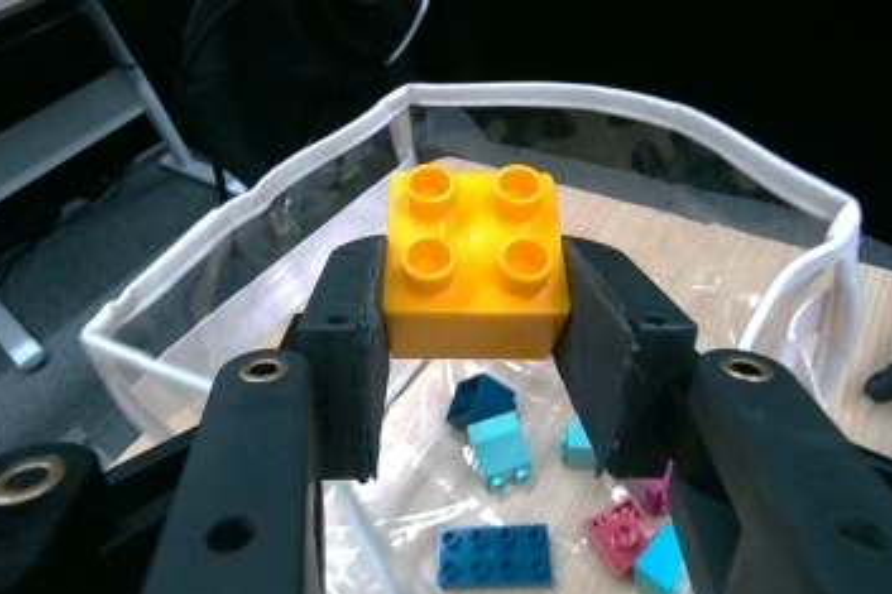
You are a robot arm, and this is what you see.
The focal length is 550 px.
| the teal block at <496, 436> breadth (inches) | 1.2 |
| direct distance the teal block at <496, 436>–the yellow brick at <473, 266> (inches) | 9.7 |
